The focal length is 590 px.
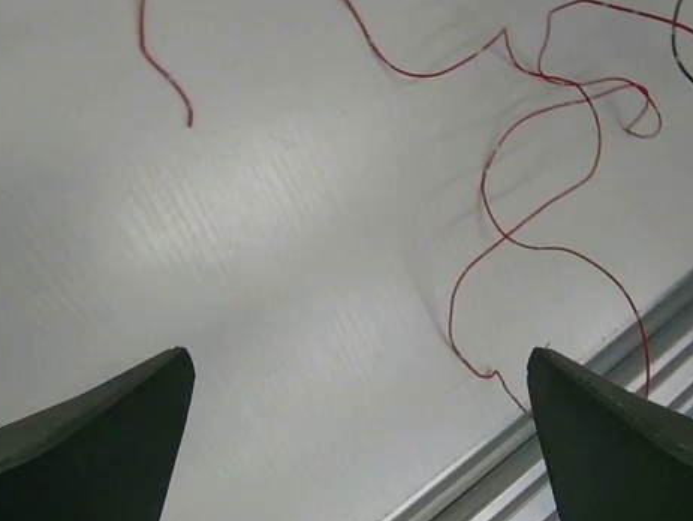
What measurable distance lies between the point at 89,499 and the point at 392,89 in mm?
268

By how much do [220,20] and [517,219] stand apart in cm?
20.0

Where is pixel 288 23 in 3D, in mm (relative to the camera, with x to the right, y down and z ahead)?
(-30, -116, 293)

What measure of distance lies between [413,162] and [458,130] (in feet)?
0.12

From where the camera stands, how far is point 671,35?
1.338 feet

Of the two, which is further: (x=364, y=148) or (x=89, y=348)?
(x=364, y=148)

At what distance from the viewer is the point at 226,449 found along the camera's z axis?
0.939 feet

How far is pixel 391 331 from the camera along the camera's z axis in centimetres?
32.3

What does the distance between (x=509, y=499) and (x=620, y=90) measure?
27.8cm

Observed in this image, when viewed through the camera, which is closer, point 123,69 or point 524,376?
point 123,69

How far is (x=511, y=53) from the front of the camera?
34.9 cm

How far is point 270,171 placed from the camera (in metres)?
0.29

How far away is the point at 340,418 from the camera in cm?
31.1

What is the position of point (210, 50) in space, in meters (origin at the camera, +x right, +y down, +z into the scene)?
(-0.065, -0.097, 0.278)

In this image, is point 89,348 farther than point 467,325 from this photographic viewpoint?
No

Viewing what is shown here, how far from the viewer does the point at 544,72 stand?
0.36m

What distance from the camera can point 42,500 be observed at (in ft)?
0.26

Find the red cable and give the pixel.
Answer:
(541, 196)
